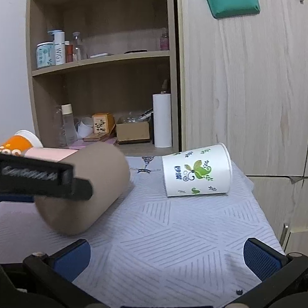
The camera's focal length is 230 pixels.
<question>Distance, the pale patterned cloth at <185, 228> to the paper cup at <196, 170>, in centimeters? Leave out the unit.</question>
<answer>7.5</answer>
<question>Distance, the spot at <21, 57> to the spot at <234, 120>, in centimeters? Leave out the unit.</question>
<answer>110.7</answer>
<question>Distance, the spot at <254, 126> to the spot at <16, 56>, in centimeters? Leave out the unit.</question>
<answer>120.0</answer>
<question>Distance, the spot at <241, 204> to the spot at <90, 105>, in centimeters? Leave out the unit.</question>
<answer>88.2</answer>
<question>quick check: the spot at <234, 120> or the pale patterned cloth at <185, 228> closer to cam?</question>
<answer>pale patterned cloth at <185, 228></answer>
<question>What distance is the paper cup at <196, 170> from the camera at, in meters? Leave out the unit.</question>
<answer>0.288</answer>
